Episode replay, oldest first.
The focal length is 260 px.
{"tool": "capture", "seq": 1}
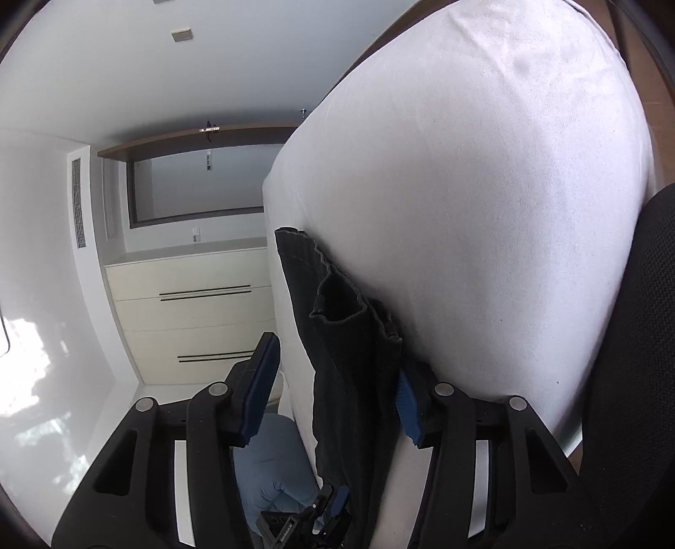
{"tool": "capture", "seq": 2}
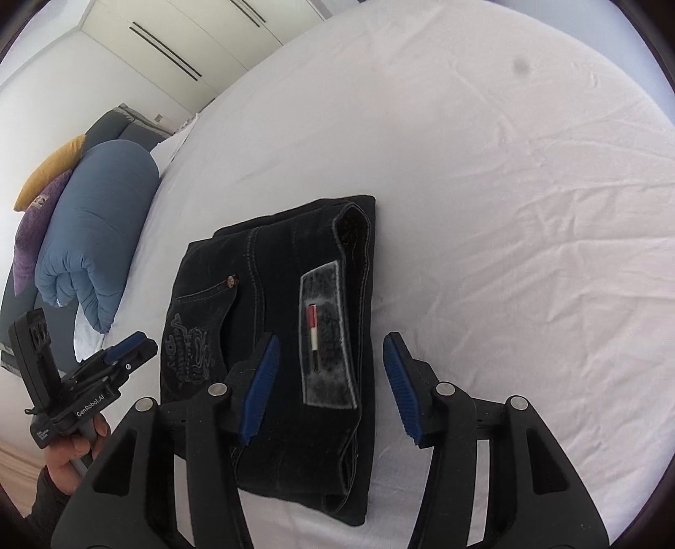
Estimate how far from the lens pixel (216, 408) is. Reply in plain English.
Somewhere near 0.07 meters.
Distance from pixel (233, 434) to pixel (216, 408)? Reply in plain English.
Just about 0.01 meters.
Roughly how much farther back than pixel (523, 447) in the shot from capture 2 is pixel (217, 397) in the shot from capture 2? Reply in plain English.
It's 0.02 meters deeper.
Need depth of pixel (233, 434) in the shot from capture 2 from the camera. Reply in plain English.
Around 0.06 meters.
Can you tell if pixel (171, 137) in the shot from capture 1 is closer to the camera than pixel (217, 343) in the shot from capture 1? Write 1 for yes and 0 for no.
1
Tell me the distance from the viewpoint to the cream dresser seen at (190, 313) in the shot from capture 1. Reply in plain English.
Somewhere near 2.30 meters.
